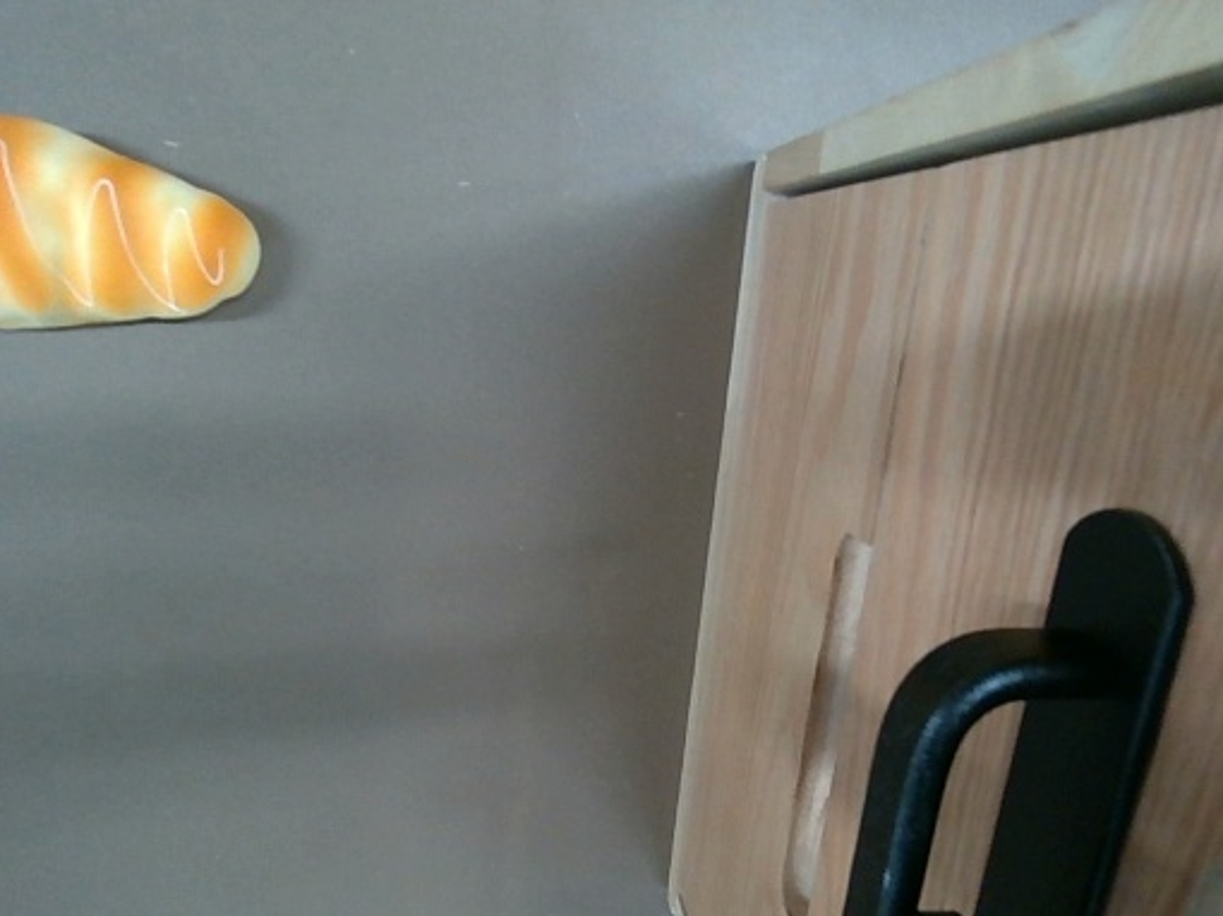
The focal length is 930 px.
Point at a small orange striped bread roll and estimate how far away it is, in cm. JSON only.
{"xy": [80, 224], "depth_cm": 28.9}
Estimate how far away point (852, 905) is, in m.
0.160
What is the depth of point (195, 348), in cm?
33.4
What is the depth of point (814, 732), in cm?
27.6
